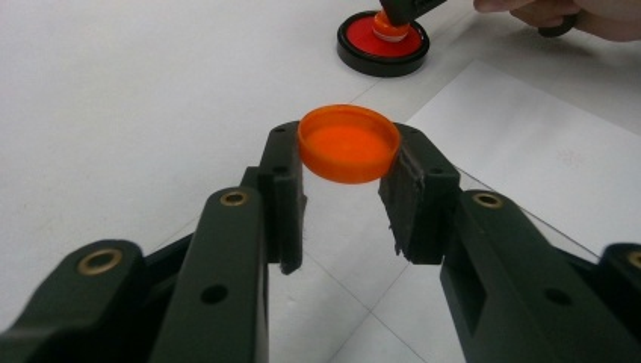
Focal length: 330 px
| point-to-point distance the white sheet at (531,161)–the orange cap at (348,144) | 15 cm |
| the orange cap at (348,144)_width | 3 cm |
